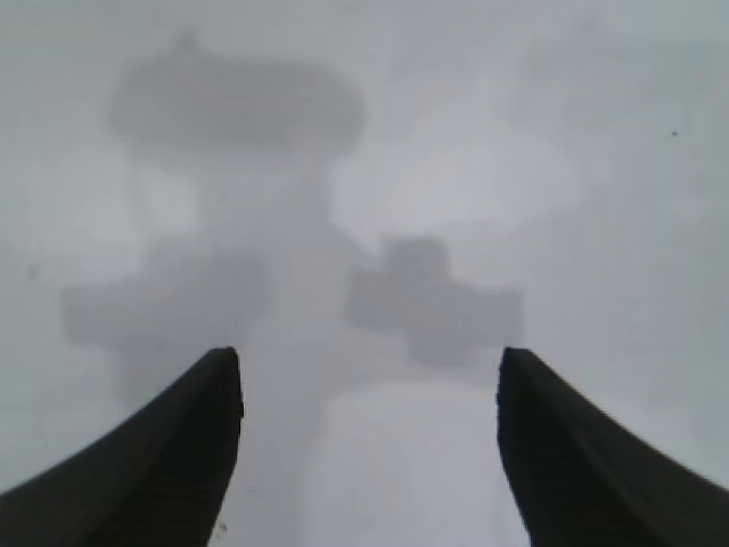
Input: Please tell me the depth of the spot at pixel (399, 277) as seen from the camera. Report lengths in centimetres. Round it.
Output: It's 22 cm away.
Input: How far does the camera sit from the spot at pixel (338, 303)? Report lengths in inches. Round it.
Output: About 9 in from the camera.
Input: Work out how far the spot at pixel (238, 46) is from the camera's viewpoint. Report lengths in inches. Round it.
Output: That's 8 in.
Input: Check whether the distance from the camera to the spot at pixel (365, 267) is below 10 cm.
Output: no
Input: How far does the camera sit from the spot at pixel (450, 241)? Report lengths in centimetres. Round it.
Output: Depth: 22 cm.
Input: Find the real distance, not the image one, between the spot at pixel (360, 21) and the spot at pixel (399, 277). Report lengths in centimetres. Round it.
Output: My estimate is 9 cm.
